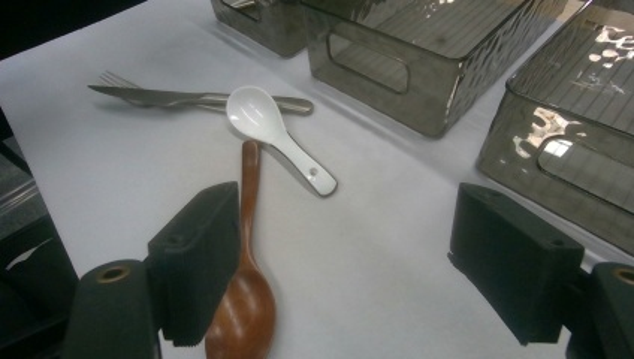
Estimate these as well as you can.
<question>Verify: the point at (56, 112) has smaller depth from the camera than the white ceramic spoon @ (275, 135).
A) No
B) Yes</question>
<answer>A</answer>
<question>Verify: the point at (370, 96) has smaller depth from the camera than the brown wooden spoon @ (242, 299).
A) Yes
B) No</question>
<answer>B</answer>
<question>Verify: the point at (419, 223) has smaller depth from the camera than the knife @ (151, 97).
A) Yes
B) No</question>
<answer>A</answer>
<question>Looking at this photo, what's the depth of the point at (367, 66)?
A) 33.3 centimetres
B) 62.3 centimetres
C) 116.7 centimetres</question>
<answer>A</answer>
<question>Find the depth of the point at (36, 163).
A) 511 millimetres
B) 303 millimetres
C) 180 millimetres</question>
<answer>B</answer>
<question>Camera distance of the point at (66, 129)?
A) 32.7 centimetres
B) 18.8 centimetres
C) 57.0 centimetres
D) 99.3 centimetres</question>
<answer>A</answer>
